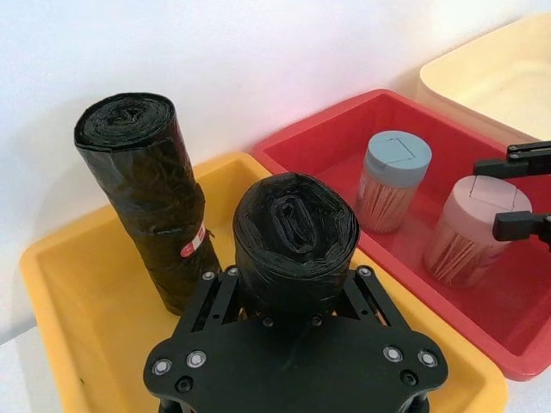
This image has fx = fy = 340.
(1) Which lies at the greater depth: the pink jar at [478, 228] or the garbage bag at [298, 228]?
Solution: pink jar
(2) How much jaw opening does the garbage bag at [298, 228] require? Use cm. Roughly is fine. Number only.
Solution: 4
